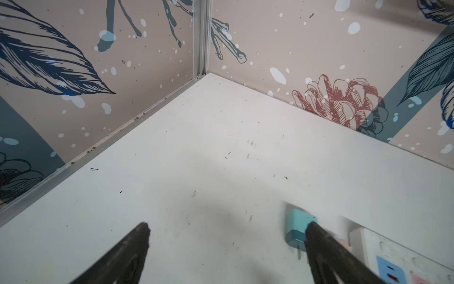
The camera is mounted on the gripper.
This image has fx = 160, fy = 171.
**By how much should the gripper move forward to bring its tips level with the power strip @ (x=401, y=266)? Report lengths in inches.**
About 2.1in.

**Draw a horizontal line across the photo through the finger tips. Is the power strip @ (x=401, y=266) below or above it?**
Below.

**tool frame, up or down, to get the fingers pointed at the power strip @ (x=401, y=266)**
Down.

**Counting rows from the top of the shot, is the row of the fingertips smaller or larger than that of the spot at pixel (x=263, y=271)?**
Smaller.

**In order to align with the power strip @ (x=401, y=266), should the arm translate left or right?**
Right.

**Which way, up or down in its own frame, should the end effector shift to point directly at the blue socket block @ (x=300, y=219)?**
Down.

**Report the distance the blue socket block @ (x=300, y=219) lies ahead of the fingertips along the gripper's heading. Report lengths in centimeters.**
About 9.9cm.

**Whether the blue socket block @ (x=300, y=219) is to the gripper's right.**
Yes.

